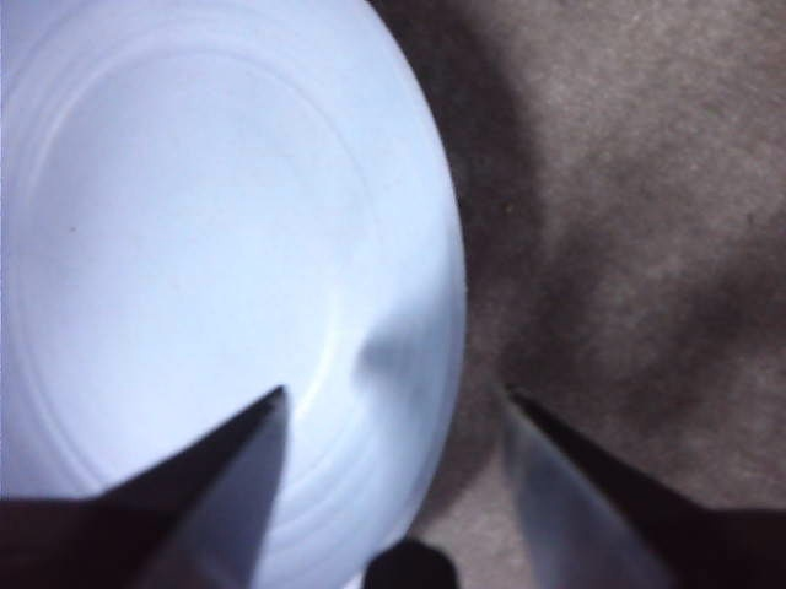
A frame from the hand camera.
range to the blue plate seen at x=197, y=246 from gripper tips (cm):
8
